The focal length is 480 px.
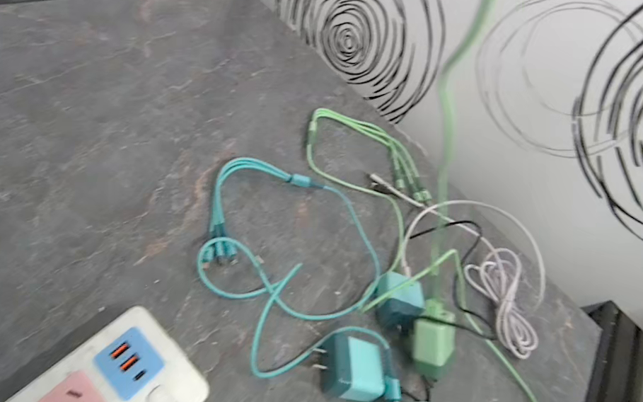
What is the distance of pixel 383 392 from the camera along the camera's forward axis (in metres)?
0.398

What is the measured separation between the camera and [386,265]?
0.521 meters

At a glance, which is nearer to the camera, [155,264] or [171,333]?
[171,333]

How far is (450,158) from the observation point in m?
0.733

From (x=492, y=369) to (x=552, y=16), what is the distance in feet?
1.311

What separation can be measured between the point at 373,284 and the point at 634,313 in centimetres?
42.1

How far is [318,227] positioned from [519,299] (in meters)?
0.267

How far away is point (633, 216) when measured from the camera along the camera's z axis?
624 millimetres

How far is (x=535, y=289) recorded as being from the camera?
2.028 feet

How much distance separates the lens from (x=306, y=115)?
0.617 metres

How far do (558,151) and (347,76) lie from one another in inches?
13.15

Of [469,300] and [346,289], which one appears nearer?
[346,289]

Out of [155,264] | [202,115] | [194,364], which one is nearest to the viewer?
[194,364]

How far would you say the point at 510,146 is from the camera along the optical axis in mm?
678

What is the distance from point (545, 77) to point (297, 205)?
1.206 ft

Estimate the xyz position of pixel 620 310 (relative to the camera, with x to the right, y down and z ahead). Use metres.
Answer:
(0.398, 0.134, 0.671)

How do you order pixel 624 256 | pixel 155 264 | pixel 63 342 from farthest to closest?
pixel 624 256 → pixel 155 264 → pixel 63 342

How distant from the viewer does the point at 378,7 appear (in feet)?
2.342

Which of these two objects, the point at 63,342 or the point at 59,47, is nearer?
the point at 63,342

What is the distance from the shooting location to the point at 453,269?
56.6 centimetres

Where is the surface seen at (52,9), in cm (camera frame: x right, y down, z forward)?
(-30.9, -20.5, 51.3)

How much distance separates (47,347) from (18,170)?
148mm

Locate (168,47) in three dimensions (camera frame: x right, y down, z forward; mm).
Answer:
(-193, -180, 571)
